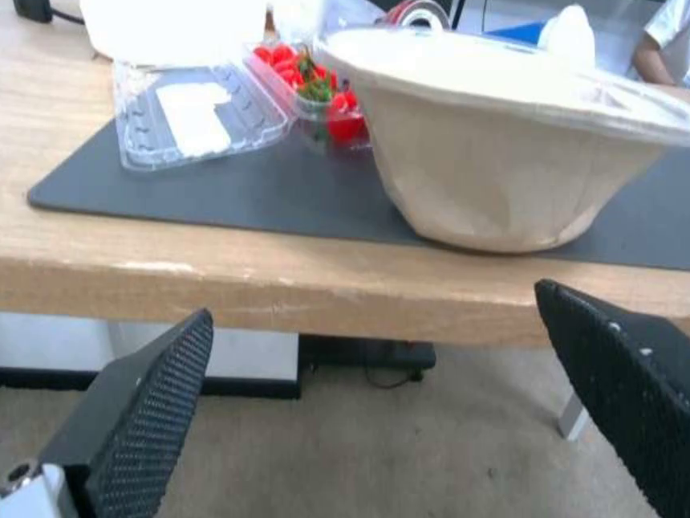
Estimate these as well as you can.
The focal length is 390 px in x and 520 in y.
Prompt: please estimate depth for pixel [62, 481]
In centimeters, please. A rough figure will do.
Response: 6

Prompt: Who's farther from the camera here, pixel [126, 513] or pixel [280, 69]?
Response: pixel [280, 69]

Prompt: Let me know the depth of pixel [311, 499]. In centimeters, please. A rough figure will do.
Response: 88

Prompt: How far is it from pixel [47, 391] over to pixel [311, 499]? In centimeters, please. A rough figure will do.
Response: 72

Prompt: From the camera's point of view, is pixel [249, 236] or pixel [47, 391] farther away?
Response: pixel [47, 391]

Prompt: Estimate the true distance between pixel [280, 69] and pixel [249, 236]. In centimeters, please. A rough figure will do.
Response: 18

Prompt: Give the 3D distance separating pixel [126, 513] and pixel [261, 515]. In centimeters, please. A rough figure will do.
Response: 86

